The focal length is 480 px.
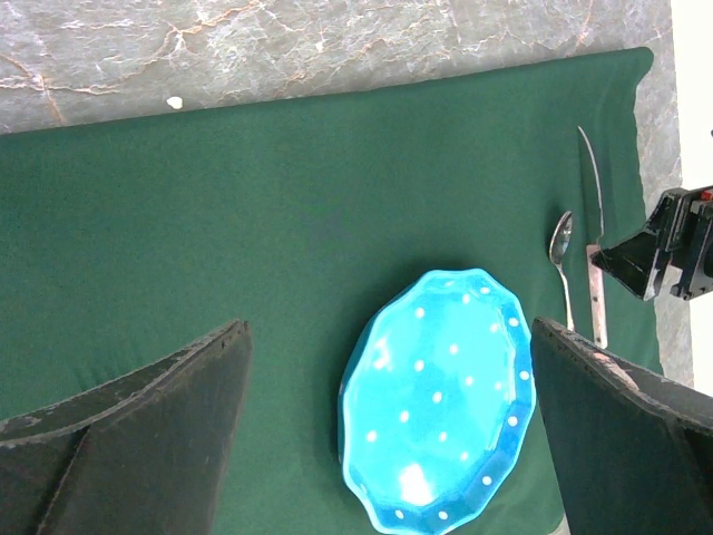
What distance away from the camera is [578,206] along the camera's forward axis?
18.43 inches

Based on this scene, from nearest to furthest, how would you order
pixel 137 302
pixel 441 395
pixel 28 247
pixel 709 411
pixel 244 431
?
pixel 709 411
pixel 28 247
pixel 137 302
pixel 244 431
pixel 441 395

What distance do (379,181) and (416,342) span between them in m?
0.117

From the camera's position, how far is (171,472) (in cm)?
9.8

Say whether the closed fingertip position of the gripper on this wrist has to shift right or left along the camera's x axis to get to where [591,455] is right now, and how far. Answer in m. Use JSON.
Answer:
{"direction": "right", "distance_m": 0.040}

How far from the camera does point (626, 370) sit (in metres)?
0.094

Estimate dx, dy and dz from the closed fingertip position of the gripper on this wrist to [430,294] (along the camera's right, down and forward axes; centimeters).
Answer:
(4.3, 0.1, 19.6)

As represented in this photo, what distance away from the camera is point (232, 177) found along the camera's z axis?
26.5cm

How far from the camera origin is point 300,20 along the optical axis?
0.293m

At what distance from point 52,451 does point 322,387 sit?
0.818ft

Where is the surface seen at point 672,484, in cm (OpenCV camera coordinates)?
(4.8, 3.3, 6.9)

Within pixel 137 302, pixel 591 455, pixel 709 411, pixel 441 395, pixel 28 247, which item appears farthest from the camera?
pixel 441 395

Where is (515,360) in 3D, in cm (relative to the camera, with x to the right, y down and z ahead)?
(13.7, 8.0, 40.3)

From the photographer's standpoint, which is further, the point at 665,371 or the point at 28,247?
the point at 665,371

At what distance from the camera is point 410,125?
0.333 metres

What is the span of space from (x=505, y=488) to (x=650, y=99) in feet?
1.578

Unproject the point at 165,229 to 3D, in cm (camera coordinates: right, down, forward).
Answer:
(-9.5, -1.9, 24.8)

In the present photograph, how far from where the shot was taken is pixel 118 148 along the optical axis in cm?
23.2

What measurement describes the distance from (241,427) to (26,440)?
0.739 feet

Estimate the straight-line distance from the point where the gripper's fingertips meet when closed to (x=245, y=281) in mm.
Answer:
145

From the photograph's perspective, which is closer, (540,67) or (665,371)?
(540,67)

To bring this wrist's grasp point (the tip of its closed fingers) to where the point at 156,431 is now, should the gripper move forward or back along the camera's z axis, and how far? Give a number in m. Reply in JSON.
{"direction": "back", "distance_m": 0.056}

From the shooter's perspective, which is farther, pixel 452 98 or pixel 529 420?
pixel 529 420

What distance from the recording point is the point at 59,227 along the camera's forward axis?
0.731 feet

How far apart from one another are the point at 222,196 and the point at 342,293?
9.7 cm

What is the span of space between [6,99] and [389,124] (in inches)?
7.99

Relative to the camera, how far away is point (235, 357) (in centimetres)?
13.6
